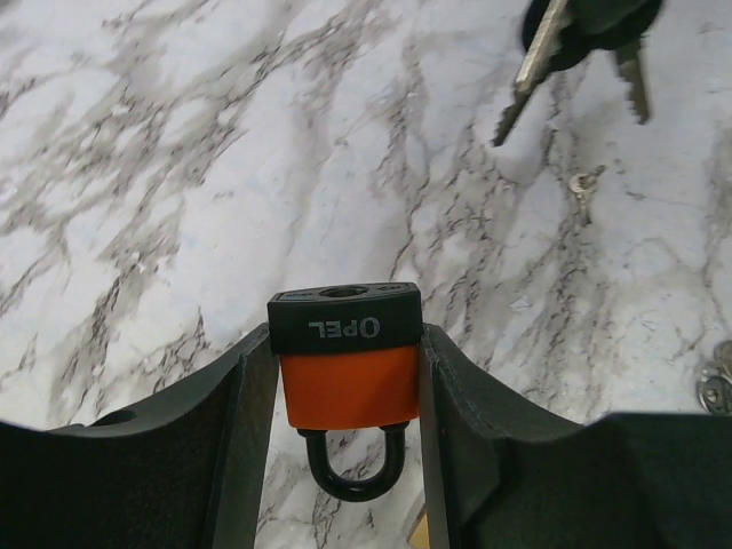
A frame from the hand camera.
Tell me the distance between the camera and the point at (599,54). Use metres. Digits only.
0.298
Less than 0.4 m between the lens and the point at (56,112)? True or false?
true
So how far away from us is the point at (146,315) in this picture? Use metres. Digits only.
0.245
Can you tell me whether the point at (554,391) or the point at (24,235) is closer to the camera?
point at (554,391)
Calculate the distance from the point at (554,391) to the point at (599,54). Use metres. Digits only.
0.229
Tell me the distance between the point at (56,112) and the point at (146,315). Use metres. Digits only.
0.166
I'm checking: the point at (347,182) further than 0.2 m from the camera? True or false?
true
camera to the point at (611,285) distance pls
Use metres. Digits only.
0.242
